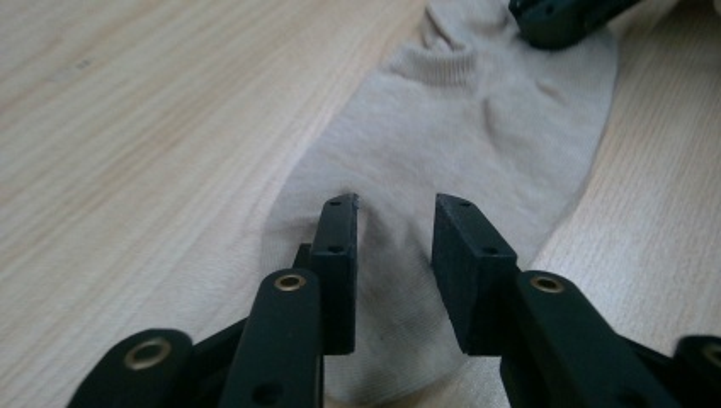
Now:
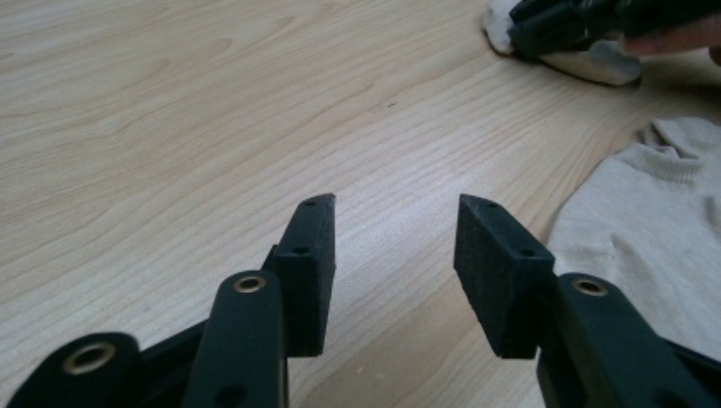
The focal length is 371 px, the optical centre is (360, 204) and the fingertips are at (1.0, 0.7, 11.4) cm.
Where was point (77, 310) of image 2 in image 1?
out of view
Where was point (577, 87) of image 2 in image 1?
out of view
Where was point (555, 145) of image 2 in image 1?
[308, 71]
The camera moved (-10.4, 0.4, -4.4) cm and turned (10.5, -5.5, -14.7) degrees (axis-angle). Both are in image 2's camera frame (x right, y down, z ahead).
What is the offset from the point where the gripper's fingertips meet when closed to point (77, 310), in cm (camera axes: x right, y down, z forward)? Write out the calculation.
Same point in image 1: out of view, so can't triangulate
Estimated depth ≈ 14.3 cm
Right of the camera ≈ -11.1 cm
Down from the camera ≈ 4.1 cm
Offset = (right, down, depth) - fingertips = (-11.1, 4.1, 14.3) - (1.0, 0.7, 11.4) = (-12.1, 3.4, 2.9) cm
If I closed now, would that point be between the fingertips? no
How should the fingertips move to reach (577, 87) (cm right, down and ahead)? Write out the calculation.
Same point in image 1: out of view, so can't triangulate
Estimated depth ≈ 23.7 cm
Right of the camera ≈ 14.0 cm
Down from the camera ≈ -7.6 cm
Offset = (right, down, depth) - fingertips = (14.0, -7.6, 23.7) - (1.0, 0.7, 11.4) = (13.0, -8.3, 12.3) cm
If I closed now, would that point be between the fingertips? no
